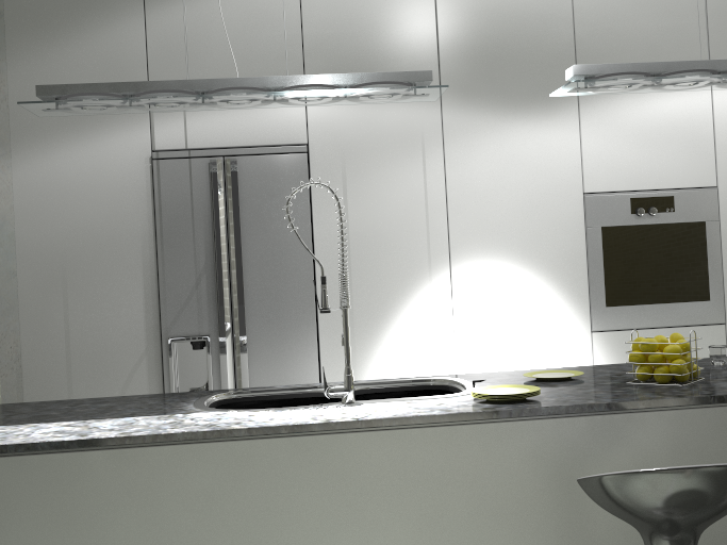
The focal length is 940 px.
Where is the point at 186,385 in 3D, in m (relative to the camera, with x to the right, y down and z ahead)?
(-0.87, 0.56, 4.67)

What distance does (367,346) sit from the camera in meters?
4.67

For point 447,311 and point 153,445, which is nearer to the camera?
point 153,445

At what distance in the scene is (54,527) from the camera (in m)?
2.69

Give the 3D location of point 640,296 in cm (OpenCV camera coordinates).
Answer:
(140, 12, 477)

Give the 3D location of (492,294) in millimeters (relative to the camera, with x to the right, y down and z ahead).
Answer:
(643, 108, 4713)

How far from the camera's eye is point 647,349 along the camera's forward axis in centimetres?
312

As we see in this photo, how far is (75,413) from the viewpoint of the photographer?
3195 mm

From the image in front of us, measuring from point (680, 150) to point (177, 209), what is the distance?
254 centimetres

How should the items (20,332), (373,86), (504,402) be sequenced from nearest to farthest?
1. (504,402)
2. (373,86)
3. (20,332)

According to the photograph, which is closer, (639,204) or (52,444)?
(52,444)

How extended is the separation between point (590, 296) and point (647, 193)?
601 mm

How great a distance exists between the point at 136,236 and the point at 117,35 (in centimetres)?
98

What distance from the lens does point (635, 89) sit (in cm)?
360

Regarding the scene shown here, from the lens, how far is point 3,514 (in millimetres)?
2678

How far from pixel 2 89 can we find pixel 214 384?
5.72 feet

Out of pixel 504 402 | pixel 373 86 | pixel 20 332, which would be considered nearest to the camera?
pixel 504 402

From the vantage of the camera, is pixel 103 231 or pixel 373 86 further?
pixel 103 231

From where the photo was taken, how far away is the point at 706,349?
480cm

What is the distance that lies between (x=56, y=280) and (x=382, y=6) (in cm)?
208

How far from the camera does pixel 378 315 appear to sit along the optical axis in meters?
4.67

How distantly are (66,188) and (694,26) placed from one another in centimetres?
325

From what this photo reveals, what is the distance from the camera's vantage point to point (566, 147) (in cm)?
474
